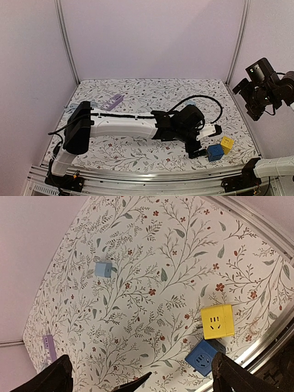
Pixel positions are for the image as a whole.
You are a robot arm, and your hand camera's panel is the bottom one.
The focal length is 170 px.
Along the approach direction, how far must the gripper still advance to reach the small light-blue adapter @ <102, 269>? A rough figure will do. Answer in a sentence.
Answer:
Along the tool axis, the small light-blue adapter @ <102, 269> sits beyond the tool tip by 37 cm.
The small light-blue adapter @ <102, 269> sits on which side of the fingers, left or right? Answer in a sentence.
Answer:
To center on the small light-blue adapter @ <102, 269>, the arm must translate left.
